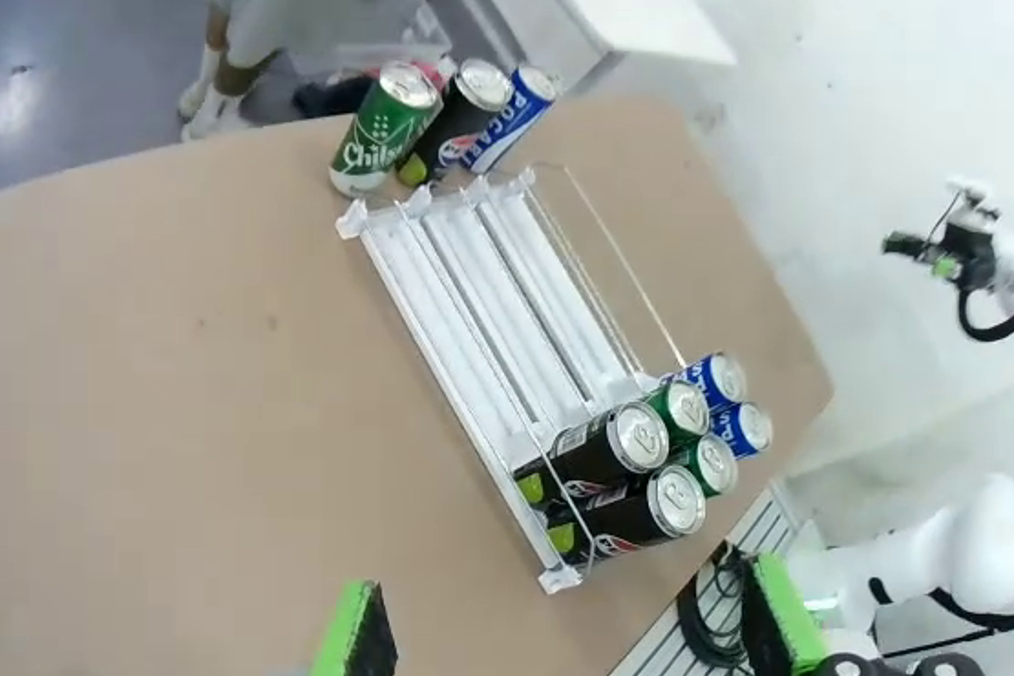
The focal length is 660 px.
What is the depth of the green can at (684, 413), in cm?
55.0
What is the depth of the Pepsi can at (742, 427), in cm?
62.5
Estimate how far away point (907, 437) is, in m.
1.880
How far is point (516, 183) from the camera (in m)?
0.702
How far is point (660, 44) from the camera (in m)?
1.171
